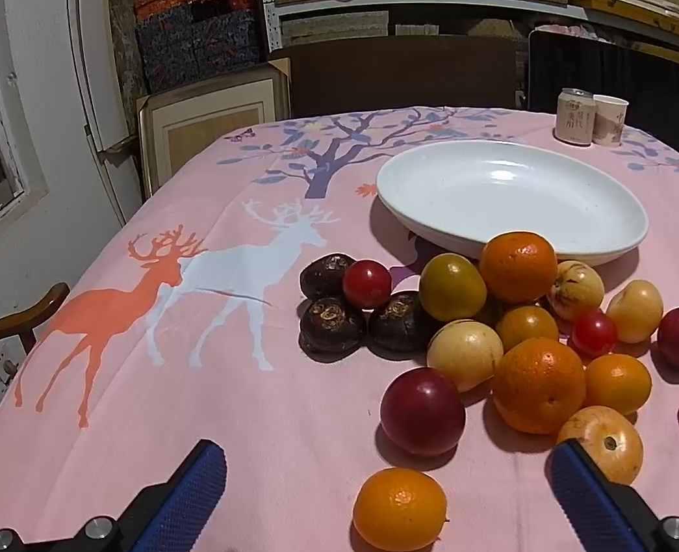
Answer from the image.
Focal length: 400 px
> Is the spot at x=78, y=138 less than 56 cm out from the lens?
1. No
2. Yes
1. No
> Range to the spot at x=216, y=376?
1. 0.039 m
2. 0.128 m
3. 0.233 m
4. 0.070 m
3. 0.233 m
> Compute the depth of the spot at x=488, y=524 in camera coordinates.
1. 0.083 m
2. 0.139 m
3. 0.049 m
2. 0.139 m
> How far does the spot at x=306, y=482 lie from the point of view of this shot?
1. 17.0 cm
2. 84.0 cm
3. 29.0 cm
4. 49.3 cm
1. 17.0 cm
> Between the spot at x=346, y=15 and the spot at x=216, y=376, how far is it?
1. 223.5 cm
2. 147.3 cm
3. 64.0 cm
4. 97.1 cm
2. 147.3 cm
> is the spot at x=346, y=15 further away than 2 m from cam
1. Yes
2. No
2. No
